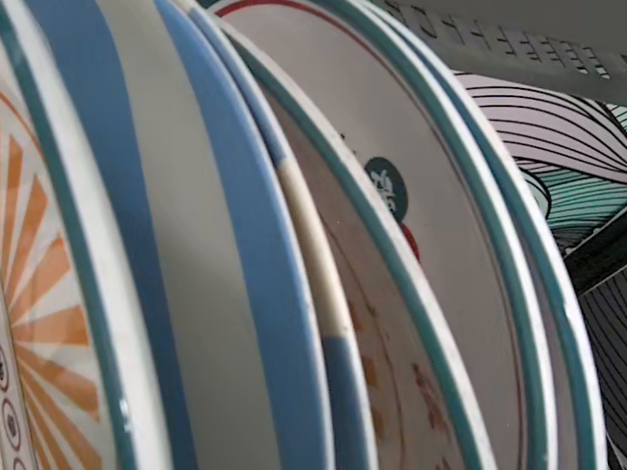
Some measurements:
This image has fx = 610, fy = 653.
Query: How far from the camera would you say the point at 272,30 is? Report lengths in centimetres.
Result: It's 16.9 centimetres away.
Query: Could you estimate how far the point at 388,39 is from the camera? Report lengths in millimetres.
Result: 154 millimetres, roughly.
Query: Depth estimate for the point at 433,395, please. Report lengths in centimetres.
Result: Roughly 12.2 centimetres from the viewpoint.
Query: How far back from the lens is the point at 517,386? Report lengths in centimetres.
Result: That's 15.2 centimetres.
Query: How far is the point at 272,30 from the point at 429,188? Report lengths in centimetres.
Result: Approximately 5.8 centimetres.
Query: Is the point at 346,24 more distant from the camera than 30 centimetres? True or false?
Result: False
